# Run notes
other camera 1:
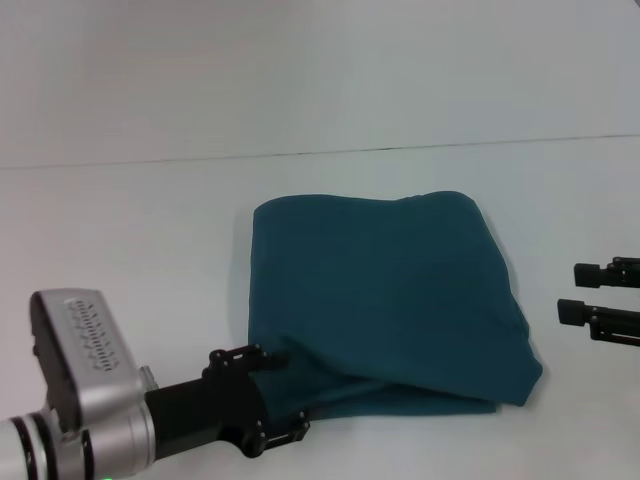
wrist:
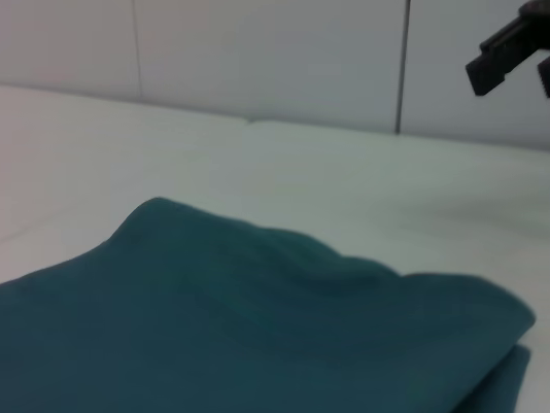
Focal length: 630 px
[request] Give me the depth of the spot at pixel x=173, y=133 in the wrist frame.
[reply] Roughly 78.3 cm.
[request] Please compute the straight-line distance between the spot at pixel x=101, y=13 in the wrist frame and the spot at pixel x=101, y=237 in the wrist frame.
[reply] Roughly 52.1 cm.
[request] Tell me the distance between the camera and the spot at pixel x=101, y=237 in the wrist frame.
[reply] Roughly 49.6 cm.
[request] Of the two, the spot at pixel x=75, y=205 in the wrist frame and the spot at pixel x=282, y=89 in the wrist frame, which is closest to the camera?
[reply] The spot at pixel x=75, y=205 in the wrist frame.
